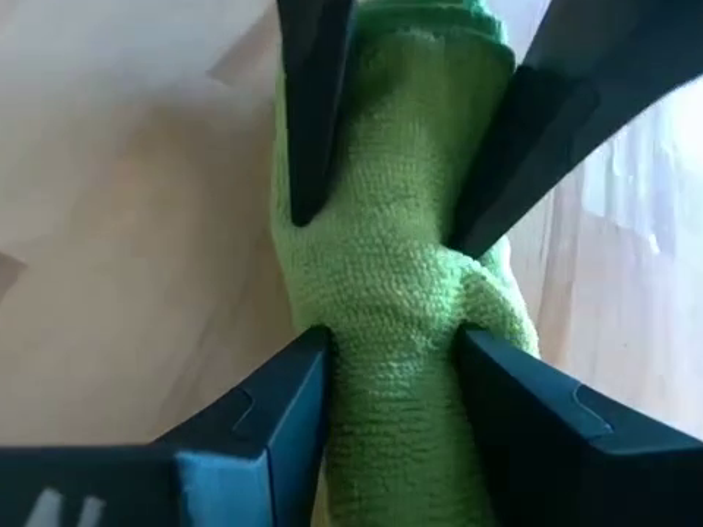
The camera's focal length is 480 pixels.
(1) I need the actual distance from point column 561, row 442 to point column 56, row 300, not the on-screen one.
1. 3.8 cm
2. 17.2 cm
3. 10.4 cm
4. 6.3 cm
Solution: 3
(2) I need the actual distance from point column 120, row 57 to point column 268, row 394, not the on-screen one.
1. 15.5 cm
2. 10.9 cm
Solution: 2
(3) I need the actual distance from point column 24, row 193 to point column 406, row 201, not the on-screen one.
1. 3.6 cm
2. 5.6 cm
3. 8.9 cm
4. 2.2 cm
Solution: 3
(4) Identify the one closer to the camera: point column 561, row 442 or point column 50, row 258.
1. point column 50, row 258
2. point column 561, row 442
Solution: 2
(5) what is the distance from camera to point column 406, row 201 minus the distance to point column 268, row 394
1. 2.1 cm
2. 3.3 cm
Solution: 2
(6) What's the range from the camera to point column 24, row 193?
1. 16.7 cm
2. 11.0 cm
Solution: 2
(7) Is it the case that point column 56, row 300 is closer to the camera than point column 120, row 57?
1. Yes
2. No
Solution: 1
